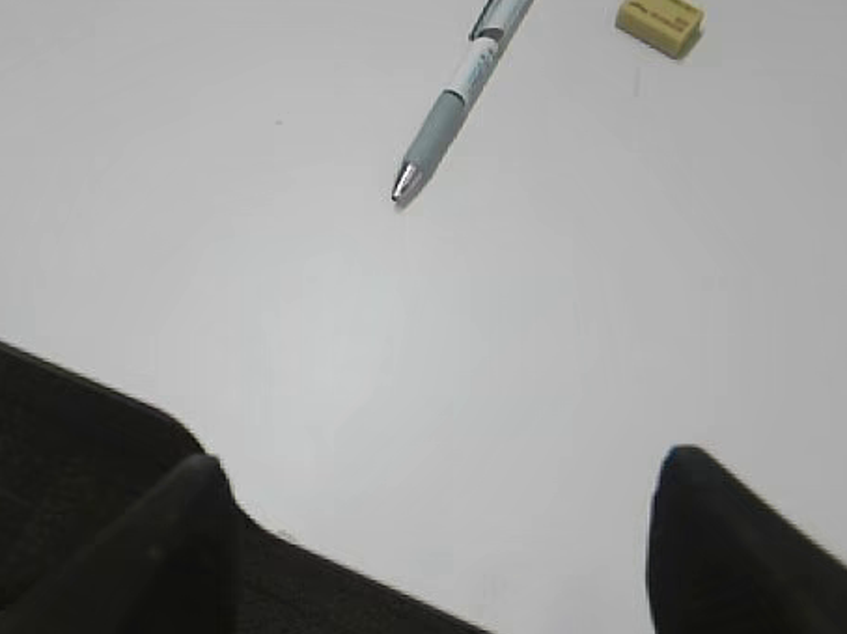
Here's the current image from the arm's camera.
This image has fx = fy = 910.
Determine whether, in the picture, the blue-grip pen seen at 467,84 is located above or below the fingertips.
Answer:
above
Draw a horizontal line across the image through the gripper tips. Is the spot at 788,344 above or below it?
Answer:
above
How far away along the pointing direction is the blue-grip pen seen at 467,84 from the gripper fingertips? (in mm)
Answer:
293 millimetres
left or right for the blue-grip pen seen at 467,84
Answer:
right
